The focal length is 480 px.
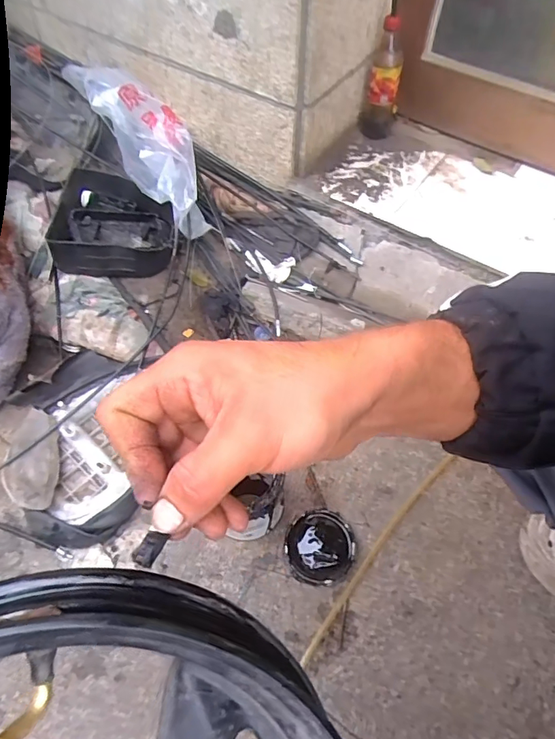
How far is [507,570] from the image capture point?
0.65 m

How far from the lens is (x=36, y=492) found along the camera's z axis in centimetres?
67.7

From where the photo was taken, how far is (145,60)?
958 mm

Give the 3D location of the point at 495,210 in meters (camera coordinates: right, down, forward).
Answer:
(0.417, -0.304, 0.910)

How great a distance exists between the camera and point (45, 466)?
0.70m

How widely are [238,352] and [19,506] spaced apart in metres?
0.61

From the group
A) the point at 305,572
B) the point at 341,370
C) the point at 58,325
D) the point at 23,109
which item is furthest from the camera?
the point at 23,109

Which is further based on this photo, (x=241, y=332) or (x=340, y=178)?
(x=340, y=178)

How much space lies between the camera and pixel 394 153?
99.9 centimetres

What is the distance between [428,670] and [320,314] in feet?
1.75

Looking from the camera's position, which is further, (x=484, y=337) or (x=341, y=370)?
(x=484, y=337)

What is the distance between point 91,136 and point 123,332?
483 millimetres

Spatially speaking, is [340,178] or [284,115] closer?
[284,115]

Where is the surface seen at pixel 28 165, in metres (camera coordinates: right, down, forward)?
(-0.471, -0.386, 0.898)

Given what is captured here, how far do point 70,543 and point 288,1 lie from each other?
0.83 meters

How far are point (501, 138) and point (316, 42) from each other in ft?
1.50

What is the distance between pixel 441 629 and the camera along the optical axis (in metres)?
0.61

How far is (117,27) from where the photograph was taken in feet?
3.07

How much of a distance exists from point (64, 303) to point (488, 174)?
86.5cm

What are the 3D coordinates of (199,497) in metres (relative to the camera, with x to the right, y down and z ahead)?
(-0.033, 0.055, 0.203)

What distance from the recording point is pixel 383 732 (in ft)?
1.80

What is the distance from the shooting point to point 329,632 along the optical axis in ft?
1.98

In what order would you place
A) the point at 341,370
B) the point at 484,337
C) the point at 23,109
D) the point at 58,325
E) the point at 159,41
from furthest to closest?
1. the point at 23,109
2. the point at 159,41
3. the point at 58,325
4. the point at 484,337
5. the point at 341,370
